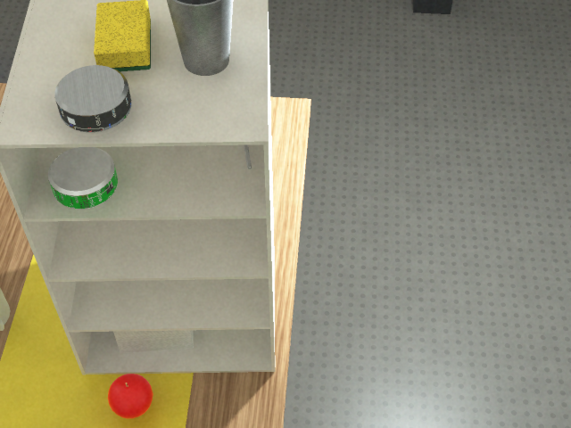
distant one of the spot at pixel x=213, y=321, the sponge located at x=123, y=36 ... the spot at pixel x=213, y=321
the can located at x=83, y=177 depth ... 1.07 m
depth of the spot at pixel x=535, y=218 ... 2.52 m
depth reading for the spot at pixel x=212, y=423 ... 1.34 m
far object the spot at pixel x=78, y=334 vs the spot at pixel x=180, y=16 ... the spot at pixel x=78, y=334
